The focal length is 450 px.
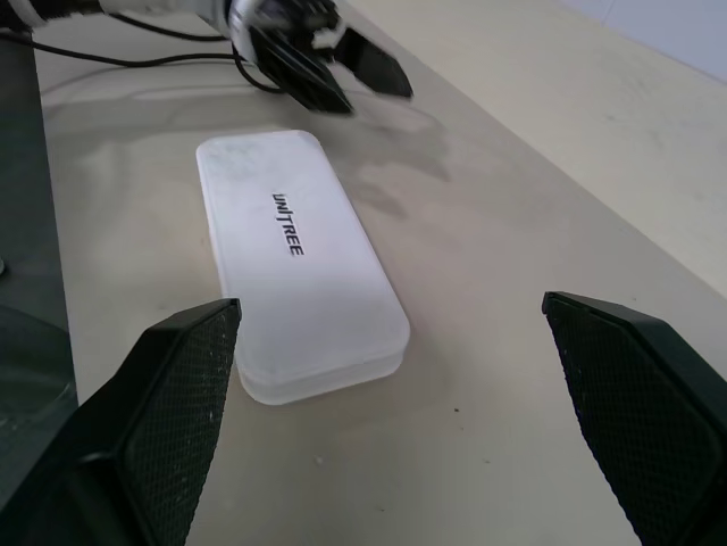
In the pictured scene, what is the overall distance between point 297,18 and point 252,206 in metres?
0.133

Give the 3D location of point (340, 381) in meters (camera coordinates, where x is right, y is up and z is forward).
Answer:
(-0.008, -0.050, 0.207)

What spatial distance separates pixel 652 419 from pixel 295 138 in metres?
0.278

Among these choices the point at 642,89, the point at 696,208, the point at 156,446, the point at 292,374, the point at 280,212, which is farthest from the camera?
the point at 642,89

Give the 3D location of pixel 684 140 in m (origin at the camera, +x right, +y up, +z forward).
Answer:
(0.345, 0.140, 0.467)

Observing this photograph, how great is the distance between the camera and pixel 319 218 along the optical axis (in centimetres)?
25.8

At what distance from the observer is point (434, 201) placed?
1.073ft

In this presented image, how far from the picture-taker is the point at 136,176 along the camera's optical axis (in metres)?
0.314

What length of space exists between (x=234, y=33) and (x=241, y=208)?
120mm

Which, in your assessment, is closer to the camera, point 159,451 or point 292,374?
point 159,451

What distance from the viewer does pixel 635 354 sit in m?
0.070

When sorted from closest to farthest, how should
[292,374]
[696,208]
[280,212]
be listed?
[292,374], [280,212], [696,208]

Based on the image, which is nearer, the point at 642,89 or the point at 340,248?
the point at 340,248

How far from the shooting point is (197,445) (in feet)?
0.245

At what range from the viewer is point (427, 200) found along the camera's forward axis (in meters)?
0.327

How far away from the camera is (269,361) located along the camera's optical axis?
19.1cm

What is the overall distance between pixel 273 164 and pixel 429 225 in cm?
11.3

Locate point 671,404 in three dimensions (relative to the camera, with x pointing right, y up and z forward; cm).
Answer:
(4.4, -1.9, 6.3)

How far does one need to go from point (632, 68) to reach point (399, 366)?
1.937 ft

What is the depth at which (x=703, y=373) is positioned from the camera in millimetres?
63

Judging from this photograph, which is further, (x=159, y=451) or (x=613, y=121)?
(x=613, y=121)

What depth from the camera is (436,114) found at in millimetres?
416
